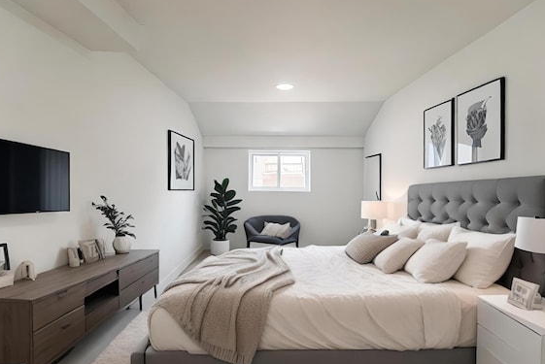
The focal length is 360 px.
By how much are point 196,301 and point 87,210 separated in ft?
4.85

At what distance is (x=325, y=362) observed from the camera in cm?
217

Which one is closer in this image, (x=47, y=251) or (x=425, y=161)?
(x=47, y=251)

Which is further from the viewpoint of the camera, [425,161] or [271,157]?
[271,157]

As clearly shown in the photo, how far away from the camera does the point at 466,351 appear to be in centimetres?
224

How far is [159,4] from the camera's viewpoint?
2494 mm

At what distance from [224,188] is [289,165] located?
54.2 inches

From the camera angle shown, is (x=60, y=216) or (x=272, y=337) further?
(x=60, y=216)

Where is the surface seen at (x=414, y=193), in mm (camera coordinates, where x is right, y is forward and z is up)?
(1609, 4095, -132)

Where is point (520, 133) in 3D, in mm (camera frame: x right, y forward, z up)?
(1756, 2561, 345)

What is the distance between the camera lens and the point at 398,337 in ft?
7.13

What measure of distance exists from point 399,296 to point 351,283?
1.18 feet

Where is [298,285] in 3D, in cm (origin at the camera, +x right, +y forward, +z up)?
(18, 246, -71)

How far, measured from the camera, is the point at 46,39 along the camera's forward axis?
2.47m

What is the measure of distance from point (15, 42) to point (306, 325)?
2497 millimetres

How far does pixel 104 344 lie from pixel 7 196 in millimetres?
1388

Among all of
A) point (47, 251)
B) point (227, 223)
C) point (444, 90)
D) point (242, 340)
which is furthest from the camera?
point (227, 223)

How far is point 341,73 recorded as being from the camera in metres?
4.03

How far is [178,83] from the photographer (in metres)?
4.55

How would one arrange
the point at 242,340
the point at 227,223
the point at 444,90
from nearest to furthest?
the point at 242,340 → the point at 444,90 → the point at 227,223

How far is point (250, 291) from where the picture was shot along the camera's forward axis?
225cm

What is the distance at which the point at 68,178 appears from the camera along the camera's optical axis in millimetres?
2702

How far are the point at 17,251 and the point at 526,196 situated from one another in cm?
332
